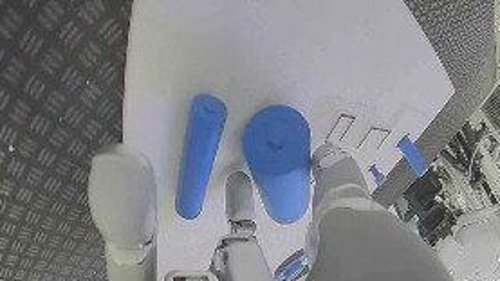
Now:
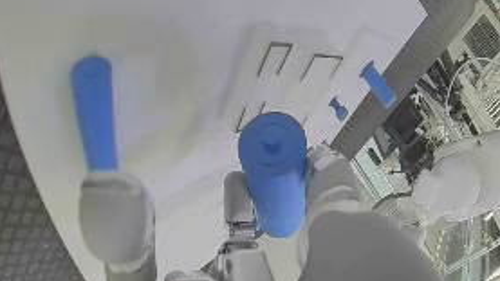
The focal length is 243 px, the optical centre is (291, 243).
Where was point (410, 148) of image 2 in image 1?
[429, 215]
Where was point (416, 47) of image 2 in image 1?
[443, 120]
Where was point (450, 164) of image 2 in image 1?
[471, 232]
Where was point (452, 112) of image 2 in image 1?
[472, 181]
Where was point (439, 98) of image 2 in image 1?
[460, 167]
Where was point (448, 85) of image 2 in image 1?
[469, 155]
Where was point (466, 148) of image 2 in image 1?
[487, 217]
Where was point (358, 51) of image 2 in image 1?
[398, 124]
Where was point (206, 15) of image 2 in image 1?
[299, 82]
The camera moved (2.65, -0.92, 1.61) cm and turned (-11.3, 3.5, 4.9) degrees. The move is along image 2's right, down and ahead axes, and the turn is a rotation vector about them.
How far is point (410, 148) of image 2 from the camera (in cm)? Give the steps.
Same point in image 1: (429, 215)
Lens distortion: too large to triangulate
Estimated depth ≈ 166.9 cm
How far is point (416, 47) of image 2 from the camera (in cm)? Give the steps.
Same point in image 1: (443, 120)
Lens distortion: too large to triangulate
Estimated depth ≈ 30.8 cm
